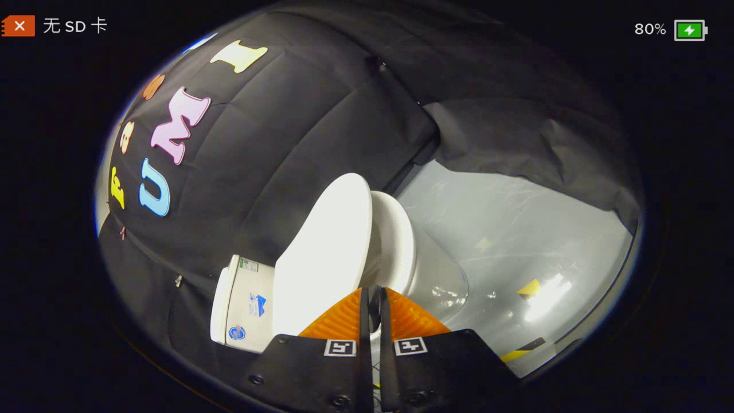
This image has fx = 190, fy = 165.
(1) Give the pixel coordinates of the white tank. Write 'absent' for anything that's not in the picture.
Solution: <243, 304>
